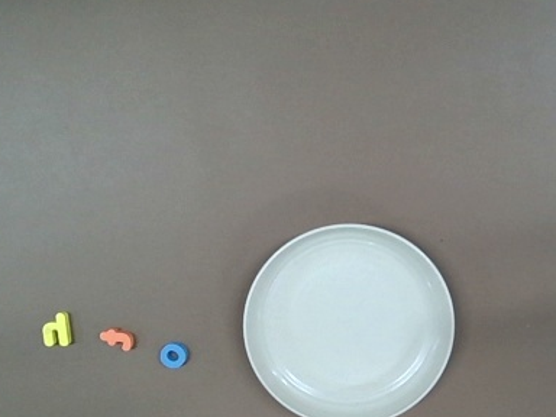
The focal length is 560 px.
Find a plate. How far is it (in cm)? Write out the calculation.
Position in the image: (346, 316)
Endpoints: (243, 325), (453, 325)
Apparent span = 453 - 243 = 210 px
Real span: about 19.7 cm
Distance = focal length * real span / apparent span = 560 * 19.7 / 210 = 52.5 cm
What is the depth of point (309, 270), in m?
0.54
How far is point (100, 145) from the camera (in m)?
0.51
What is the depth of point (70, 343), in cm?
54.8
